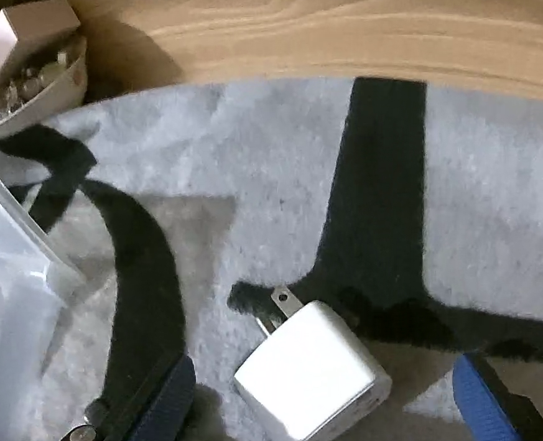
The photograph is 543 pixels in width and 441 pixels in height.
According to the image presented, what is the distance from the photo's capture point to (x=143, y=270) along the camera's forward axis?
163 millimetres

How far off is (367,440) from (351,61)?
0.24 m

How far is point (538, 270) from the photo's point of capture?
4.92 inches

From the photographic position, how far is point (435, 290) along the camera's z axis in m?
0.13

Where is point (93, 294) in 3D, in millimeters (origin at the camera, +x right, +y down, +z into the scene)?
(-83, 32, 161)

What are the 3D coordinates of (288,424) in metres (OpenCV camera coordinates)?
(0.003, 0.051, 0.087)

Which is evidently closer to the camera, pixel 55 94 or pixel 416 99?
pixel 416 99

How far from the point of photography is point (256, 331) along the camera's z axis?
0.447 ft

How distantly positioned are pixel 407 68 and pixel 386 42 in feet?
0.08

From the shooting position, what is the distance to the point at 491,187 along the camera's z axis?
0.15 meters

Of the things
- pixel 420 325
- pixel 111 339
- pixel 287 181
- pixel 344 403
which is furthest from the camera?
pixel 287 181

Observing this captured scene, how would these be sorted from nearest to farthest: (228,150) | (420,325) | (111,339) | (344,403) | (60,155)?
(344,403) < (420,325) < (111,339) < (228,150) < (60,155)

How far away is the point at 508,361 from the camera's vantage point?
109 mm

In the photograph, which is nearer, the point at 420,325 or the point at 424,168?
the point at 420,325

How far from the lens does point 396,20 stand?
0.22m

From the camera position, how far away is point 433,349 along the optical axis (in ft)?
0.39

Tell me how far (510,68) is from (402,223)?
168mm

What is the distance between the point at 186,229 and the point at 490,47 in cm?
22.2

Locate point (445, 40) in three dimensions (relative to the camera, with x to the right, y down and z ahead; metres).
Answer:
(0.111, -0.124, 0.219)

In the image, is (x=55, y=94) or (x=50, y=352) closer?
(x=50, y=352)

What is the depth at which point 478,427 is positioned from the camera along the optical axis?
79 millimetres

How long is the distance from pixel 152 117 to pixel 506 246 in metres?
0.21
